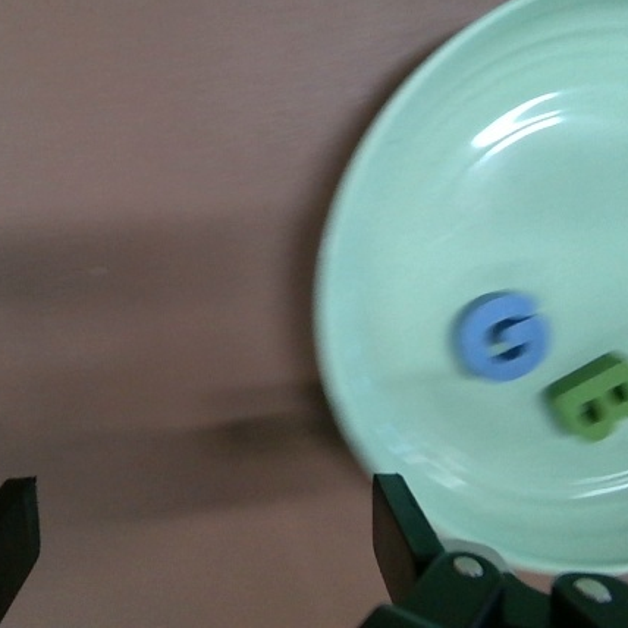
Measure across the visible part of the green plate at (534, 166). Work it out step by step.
Physical size ≈ 18.3 cm
Edge pixels: (512, 2), (512, 562)
Size in pixels = 562 − 2 = 560 px
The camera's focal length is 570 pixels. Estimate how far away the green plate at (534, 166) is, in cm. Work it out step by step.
Distance from the camera = focal length × physical size ÷ size in pixels = 570 × 18.3 ÷ 560 = 18.6 cm
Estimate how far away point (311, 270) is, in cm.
20.1
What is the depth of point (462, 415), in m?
0.206
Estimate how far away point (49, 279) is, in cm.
20.0
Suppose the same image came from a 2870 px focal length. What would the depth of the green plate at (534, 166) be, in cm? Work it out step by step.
Distance from the camera = focal length × physical size ÷ size in pixels = 2870 × 18.3 ÷ 560 = 93.8 cm
